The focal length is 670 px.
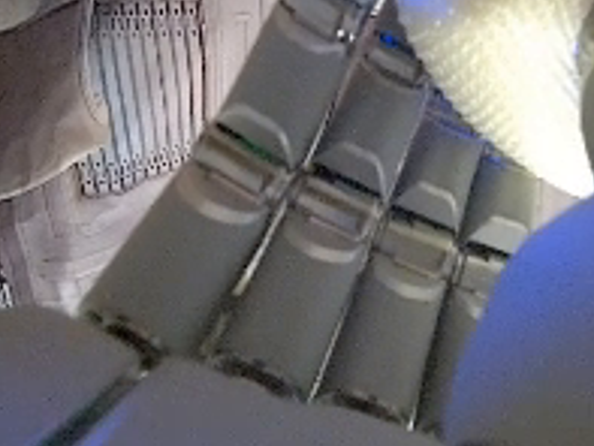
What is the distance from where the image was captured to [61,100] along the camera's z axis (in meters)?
0.700

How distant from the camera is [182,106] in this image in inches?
27.99

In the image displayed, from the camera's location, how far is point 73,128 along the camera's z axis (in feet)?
2.305

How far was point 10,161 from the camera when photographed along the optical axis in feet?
2.413

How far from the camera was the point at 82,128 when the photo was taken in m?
0.701

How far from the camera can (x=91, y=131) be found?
702mm

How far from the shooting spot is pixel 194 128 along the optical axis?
739 millimetres

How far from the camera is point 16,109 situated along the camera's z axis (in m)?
0.732
